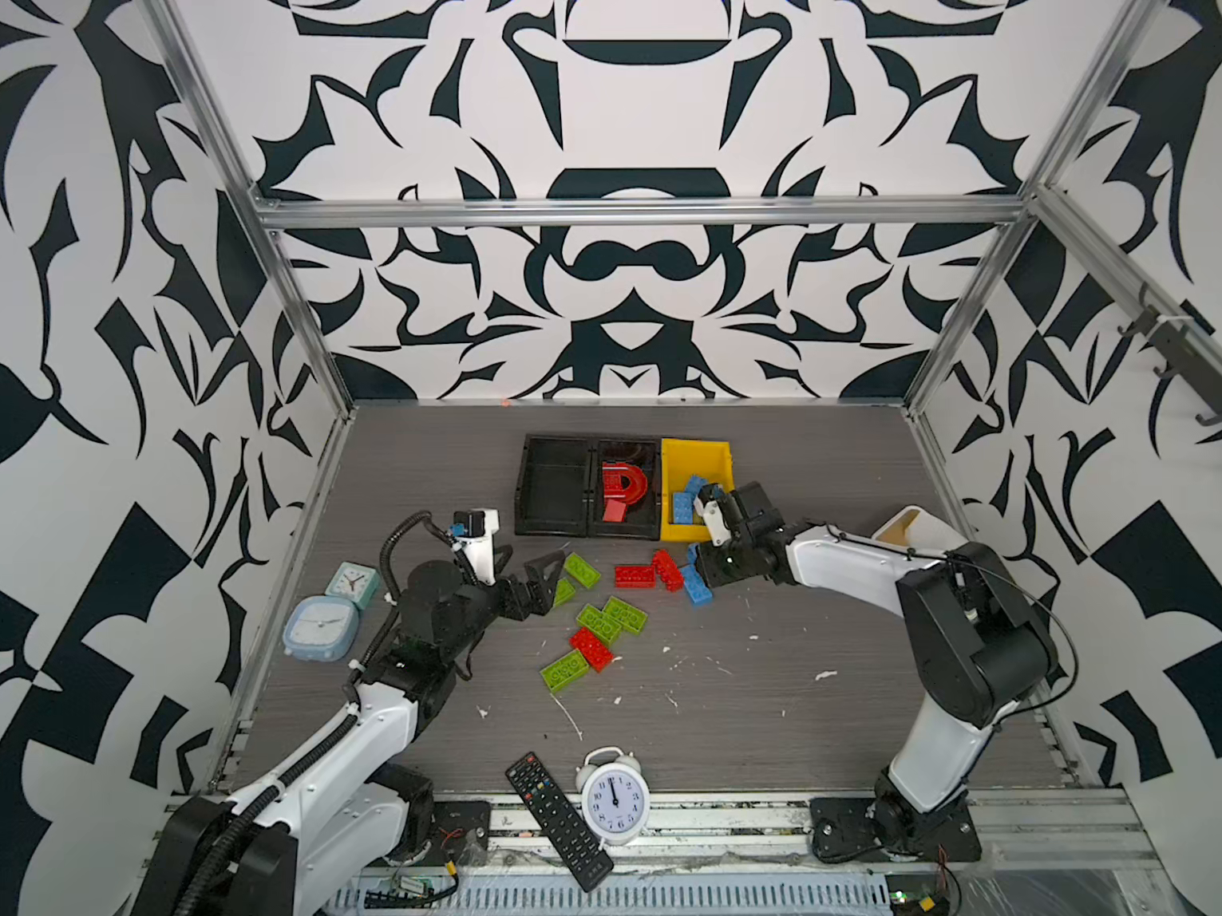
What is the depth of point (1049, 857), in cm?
74.3
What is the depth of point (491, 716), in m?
0.852
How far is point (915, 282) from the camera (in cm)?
108.7
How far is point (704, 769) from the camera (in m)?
0.808
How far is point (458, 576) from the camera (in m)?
0.650
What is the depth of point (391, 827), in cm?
62.1
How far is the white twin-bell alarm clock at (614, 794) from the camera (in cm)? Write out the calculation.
Actual size ≈ 8.8 cm
Opposite edges: (580, 802), (648, 785)
Apparent size = sqrt((648 - 580)^2 + (802 - 785)^2) = 70 px
Focal length ≈ 610 px
Depth = focal length * actual size / apparent size = 610 * 8.8 / 70 = 76.7 cm
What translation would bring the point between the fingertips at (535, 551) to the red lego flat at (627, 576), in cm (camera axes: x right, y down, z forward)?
13.3, 6.1, 14.9
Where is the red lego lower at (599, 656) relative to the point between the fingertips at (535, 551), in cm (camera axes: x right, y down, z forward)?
8.7, 16.1, 5.8
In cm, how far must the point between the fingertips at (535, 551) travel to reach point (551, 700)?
22.1
